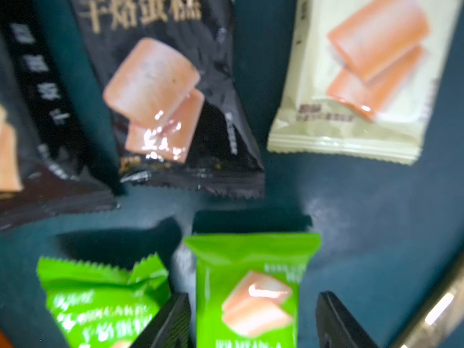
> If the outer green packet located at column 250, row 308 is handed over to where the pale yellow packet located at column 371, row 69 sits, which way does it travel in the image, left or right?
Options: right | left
right
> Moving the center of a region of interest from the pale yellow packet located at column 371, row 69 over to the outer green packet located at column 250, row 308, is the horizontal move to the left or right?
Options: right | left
left
